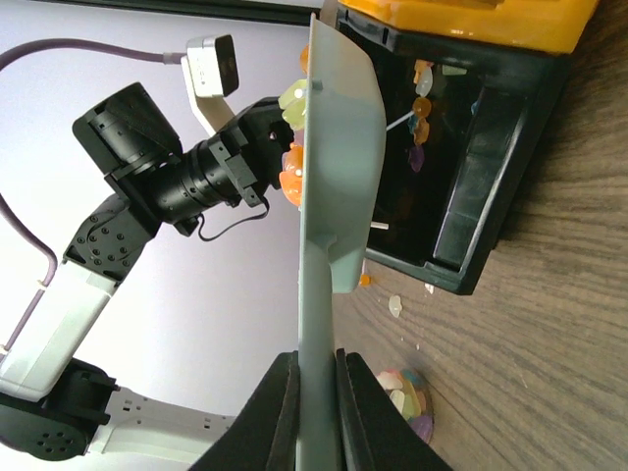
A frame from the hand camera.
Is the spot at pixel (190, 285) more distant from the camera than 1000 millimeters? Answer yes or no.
No.
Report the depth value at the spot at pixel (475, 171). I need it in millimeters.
175 millimeters.
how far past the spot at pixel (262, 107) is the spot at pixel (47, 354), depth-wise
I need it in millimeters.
88 millimeters.
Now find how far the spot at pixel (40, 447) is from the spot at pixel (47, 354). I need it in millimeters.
119 millimeters.
